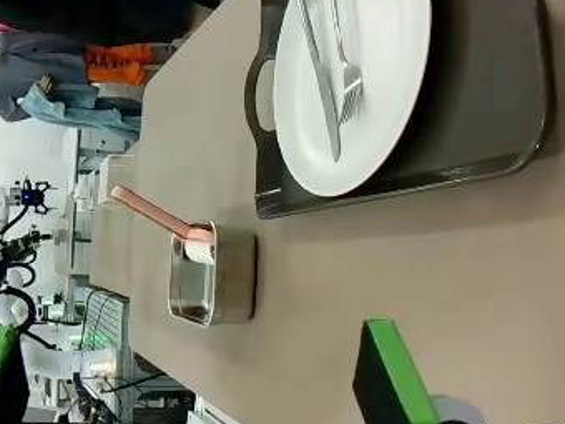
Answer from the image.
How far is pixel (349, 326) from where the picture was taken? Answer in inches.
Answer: ~20.5 inches
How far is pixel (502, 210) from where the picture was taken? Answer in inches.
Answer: ~14.7 inches
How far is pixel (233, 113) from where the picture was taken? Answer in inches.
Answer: ~32.3 inches
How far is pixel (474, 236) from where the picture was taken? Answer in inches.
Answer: ~15.6 inches
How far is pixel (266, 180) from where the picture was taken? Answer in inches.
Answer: ~26.7 inches
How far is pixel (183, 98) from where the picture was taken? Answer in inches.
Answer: ~40.9 inches
